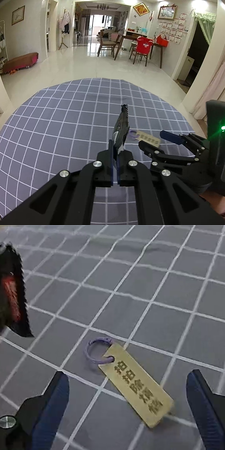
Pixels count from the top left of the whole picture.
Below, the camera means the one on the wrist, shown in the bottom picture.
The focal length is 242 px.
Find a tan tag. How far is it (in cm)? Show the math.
Pixel: (138, 386)
Edges: (117, 389), (141, 367)
Size in pixels = √((141 - 117)² + (389 - 367)²) = 33 px
Physical size ≈ 2.0 cm
Depth = focal length × physical size / size in pixels = 242 × 2.0 / 33 = 14.7 cm
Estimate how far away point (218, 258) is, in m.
0.200
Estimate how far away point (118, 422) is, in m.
0.122
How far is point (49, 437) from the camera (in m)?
0.077
